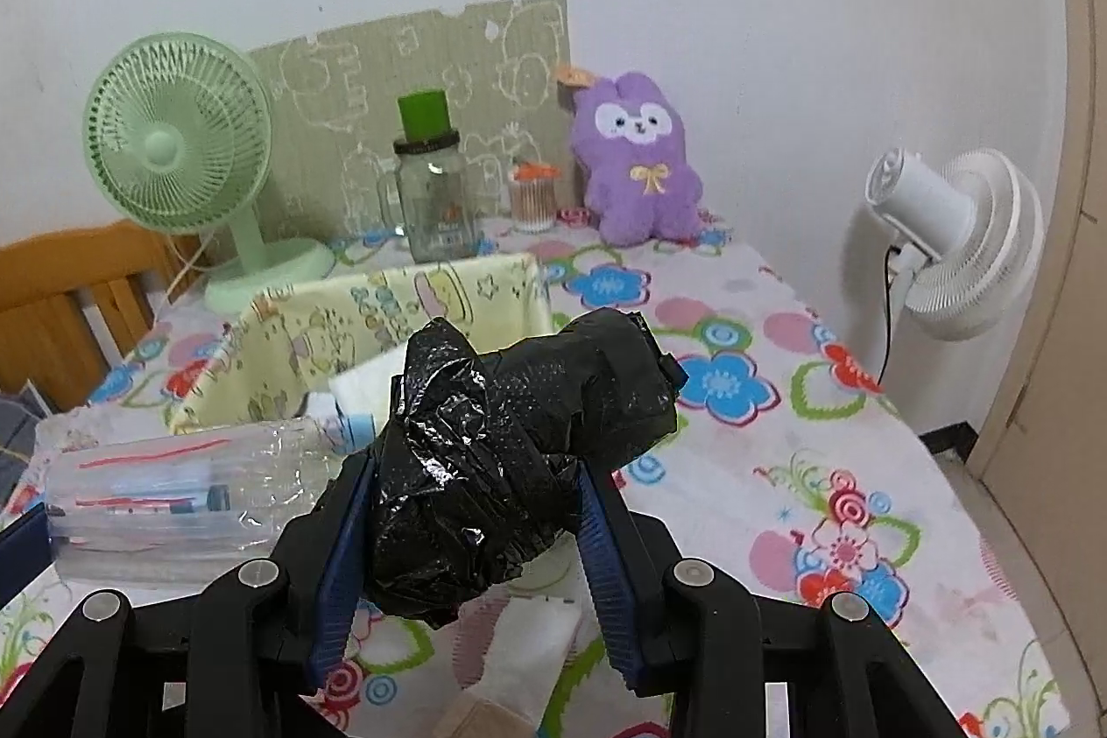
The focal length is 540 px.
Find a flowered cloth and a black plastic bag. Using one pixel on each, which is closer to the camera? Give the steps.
Flowered cloth: at (793, 478), depth ≈ 27.0 cm
Black plastic bag: at (481, 446), depth ≈ 10.4 cm
Depths: 10.4 < 27.0
Closer: black plastic bag
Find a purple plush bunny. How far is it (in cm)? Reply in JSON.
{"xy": [627, 135], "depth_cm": 55.1}
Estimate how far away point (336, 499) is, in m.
0.098
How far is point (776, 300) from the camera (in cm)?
43.4
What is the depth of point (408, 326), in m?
0.365
